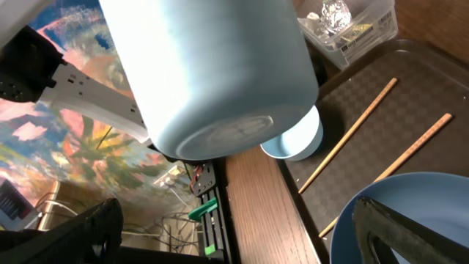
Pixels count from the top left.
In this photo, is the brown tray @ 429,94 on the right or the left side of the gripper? Right
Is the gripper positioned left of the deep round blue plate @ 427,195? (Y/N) Y
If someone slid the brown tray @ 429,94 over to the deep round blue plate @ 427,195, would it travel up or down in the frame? Down
